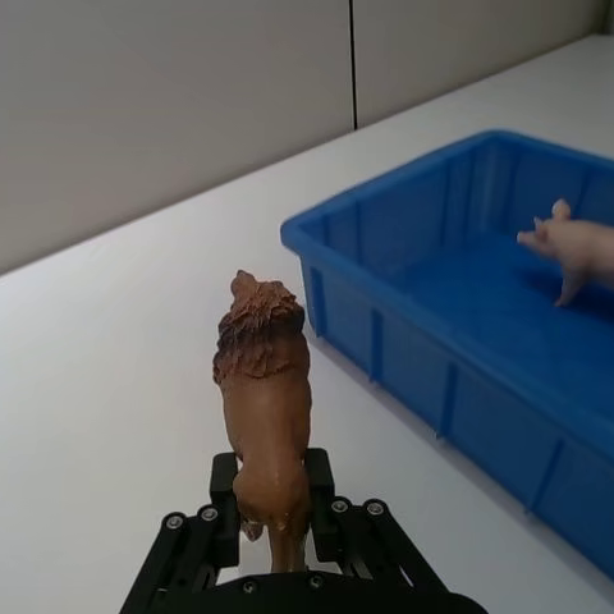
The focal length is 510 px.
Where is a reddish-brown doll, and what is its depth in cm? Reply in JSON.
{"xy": [264, 404], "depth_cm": 16.1}
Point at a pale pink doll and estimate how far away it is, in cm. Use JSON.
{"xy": [608, 257], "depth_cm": 25.4}
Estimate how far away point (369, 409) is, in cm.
25.6
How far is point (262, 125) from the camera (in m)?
0.496
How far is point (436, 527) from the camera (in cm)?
20.5
